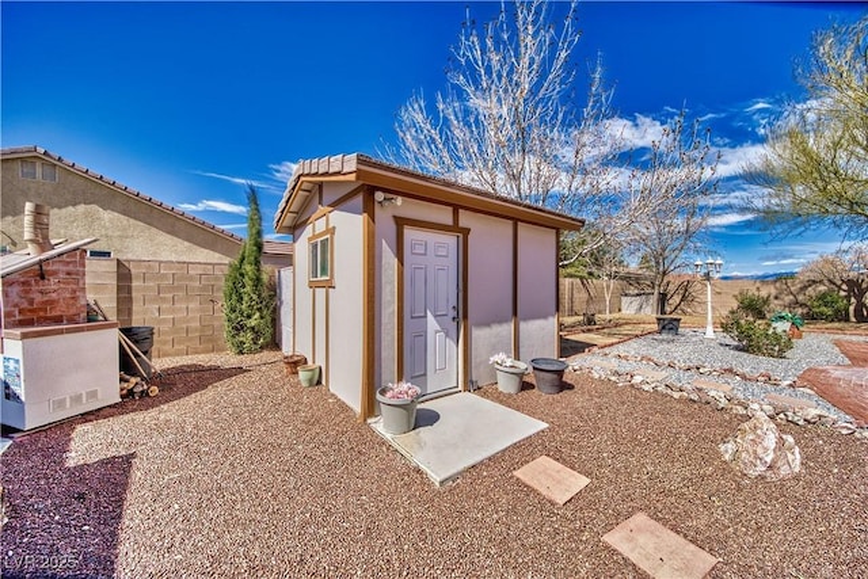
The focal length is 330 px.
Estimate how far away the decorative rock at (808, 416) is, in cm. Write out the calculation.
Edge pixels: (797, 412), (822, 418)
True size ~ 29.4 cm
Size in pixels = sqrt((822 - 797)**2 + (418 - 412)**2) = 26 px
Depth = focal length * true size / size in pixels = 330 * 29.4 / 26 = 373.2 cm
